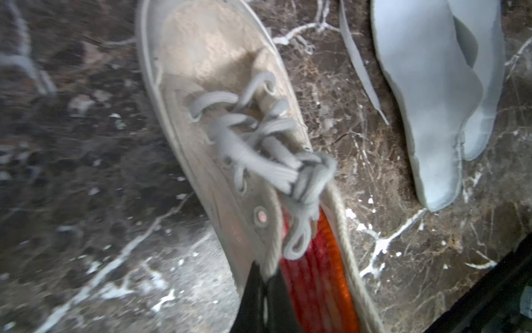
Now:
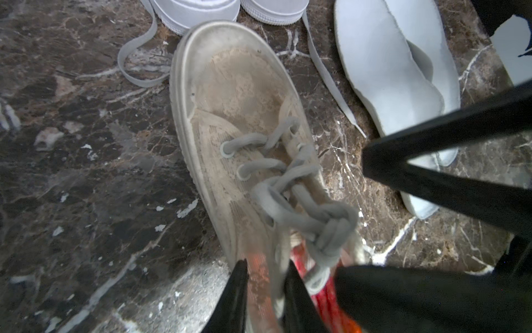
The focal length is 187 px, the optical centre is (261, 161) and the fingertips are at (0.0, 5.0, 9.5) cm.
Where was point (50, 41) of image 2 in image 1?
[76, 4]
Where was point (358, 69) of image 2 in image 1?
[391, 47]
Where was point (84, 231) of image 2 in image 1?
[115, 193]
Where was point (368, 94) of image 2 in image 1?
[397, 76]
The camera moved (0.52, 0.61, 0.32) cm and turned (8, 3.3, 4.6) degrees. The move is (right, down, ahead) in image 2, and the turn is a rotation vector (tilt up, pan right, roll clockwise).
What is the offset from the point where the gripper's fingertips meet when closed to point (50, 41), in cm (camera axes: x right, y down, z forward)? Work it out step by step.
In image 1: (76, 4)
Lens distortion: small
With the camera's turn undone = (76, 4) rotated by (-8, -3.3, -4.6) degrees = (62, 51)
Disparity in x = 62 - 50 = 12 px
Pixels from centre = 62 - 261 = -199 px
Depth = (focal length * move right - pixels from centre * move ahead) / disparity = (187 * 0.52 - (-199) * 0.32) / 12 = (97.24 - (-63.68)) / 12 = 160.92 / 12 = 13.4 cm
Right of the camera ~ -15.2 cm
Down from the camera ~ -8.1 cm
From the fingertips = (right, down, depth) - fingertips = (-15.2, -8.1, 13.4) - (0.0, 5.0, 9.5) = (-15.2, -13.1, 3.9) cm
Would closing now pinch that exact spot? no
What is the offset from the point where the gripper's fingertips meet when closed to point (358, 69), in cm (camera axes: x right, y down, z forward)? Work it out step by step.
In image 1: (391, 47)
Lens distortion: small
With the camera's turn undone = (391, 47) rotated by (-8, -3.3, -4.6) degrees = (360, 75)
Disparity in y = 75 - 69 = 6 px, too small to triangulate
Depth by eye ~ 20.8 cm
Right of the camera ~ 10.9 cm
Down from the camera ~ -9.6 cm
From the fingertips = (right, down, depth) - fingertips = (10.9, -9.6, 20.8) - (0.0, 5.0, 9.5) = (10.9, -14.6, 11.3) cm
Would closing now pinch that exact spot? no
